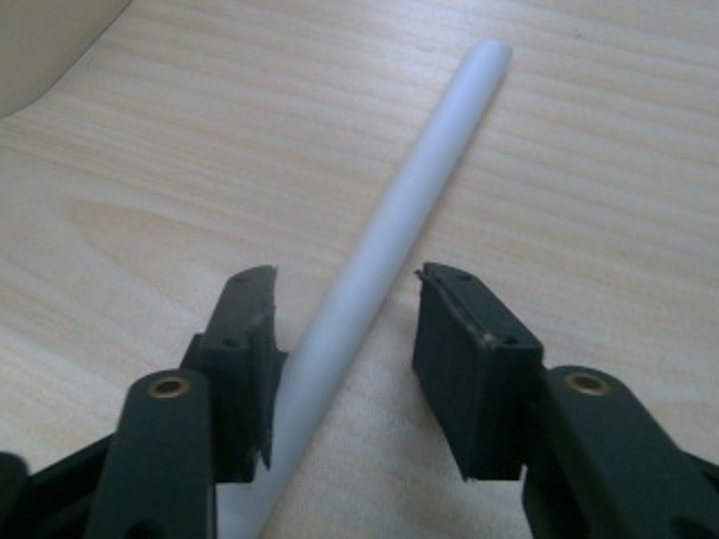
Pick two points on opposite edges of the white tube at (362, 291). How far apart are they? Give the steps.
Physical size ≈ 1.2 cm
Edges: (339, 279), (383, 302)
Size in pixels = √((383 − 339)² + (302 − 279)²) = 50 px
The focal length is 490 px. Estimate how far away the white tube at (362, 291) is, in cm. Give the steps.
Distance = focal length × physical size / size in pixels = 490 × 1.2 / 50 = 11.8 cm
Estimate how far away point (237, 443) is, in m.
0.073
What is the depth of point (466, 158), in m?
0.136
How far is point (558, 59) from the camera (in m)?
0.153
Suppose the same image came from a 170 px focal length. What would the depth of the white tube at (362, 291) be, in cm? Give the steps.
Distance = focal length × physical size / size in pixels = 170 × 1.2 / 50 = 4.1 cm
